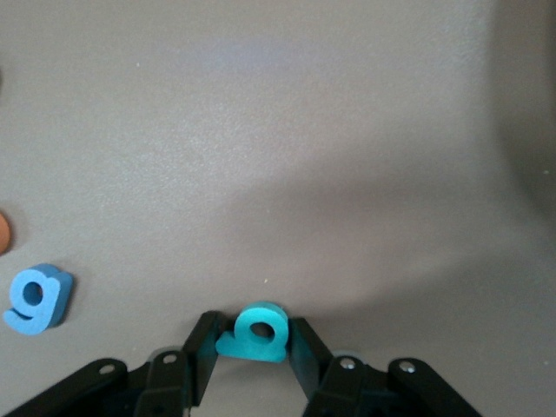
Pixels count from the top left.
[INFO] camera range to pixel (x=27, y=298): 6.2 in.
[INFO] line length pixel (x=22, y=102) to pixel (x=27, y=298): 3.6 in.
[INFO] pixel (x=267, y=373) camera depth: 6.1 in.
